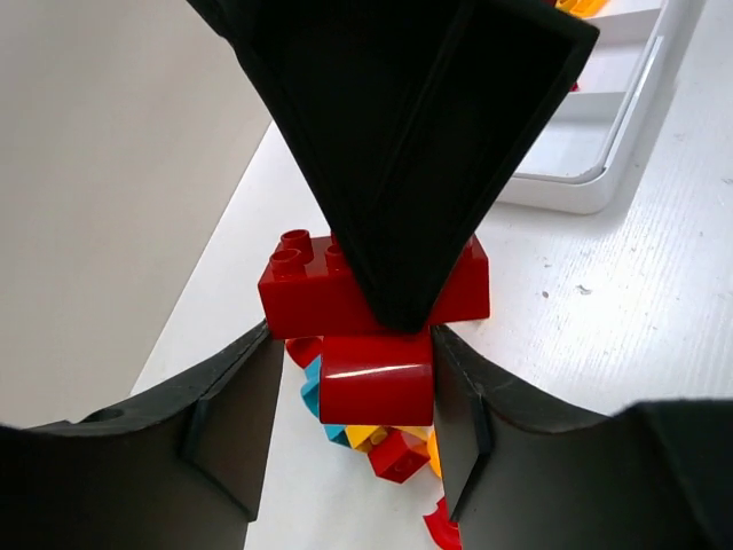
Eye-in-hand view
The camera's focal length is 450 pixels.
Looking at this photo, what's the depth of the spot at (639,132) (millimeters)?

It's about 356 millimeters away.

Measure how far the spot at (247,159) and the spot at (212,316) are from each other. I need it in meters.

Around 0.246 meters, point to point.

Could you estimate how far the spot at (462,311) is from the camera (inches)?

The camera is 4.9 inches from the spot at (462,311).

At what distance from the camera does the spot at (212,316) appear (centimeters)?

It's about 57.4 centimeters away.

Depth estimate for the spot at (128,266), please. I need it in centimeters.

About 57.3 centimeters from the camera.

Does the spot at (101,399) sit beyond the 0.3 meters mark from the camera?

yes

